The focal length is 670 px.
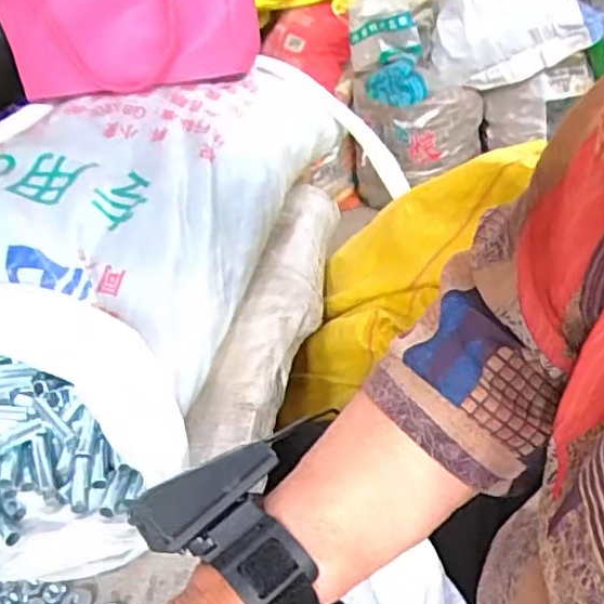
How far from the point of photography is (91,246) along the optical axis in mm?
574

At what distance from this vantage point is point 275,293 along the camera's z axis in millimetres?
660

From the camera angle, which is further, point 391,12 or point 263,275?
point 391,12

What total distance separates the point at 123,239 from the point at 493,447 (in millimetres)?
370

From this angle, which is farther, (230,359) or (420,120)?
(420,120)

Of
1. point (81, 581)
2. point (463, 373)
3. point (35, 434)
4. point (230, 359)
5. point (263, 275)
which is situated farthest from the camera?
point (263, 275)

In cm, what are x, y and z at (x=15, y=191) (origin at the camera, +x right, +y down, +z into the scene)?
(-25.0, -9.5, 61.7)

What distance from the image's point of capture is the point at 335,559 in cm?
29.9

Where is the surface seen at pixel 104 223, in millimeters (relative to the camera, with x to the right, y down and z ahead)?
(-169, -65, 598)

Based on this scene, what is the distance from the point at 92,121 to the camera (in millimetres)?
690

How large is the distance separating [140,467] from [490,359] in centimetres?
24.4

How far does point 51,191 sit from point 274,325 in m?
0.23

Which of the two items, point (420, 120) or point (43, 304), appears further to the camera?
point (420, 120)

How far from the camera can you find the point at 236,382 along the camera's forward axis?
1.833ft

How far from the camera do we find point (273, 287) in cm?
66.9

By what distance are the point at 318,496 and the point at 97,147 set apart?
1.507 feet

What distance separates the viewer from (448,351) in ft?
1.06

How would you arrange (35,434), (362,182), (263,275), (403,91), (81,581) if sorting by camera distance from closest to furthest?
(81,581) → (35,434) → (263,275) → (403,91) → (362,182)

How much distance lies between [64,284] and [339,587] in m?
0.32

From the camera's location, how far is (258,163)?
0.70 m

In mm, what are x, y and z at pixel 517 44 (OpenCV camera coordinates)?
(491, -577, 1553)

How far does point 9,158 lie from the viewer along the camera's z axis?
0.66 m

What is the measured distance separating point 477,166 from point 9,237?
1.341ft
